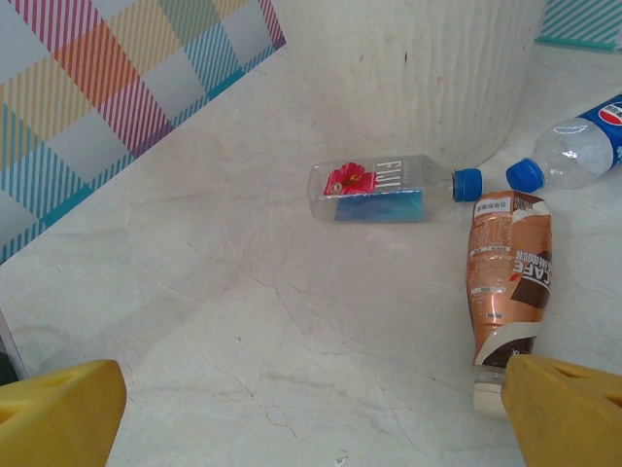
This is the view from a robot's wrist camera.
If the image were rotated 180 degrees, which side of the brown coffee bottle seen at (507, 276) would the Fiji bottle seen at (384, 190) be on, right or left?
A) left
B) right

B

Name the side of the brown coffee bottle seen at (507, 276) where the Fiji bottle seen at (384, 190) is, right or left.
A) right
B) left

B

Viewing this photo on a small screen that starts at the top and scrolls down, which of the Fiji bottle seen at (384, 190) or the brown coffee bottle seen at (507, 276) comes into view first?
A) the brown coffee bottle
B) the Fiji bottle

B

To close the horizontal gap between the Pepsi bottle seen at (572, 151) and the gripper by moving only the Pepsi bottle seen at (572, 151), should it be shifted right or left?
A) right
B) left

B

